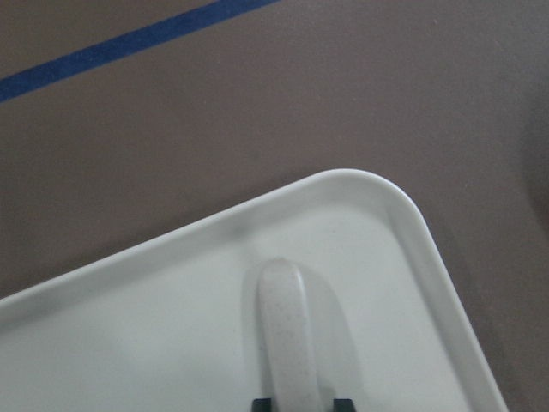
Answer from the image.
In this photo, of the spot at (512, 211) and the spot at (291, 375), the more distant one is the spot at (512, 211).
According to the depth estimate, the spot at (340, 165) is 0.171 m from the camera.
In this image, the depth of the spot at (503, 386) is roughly 0.164 m.
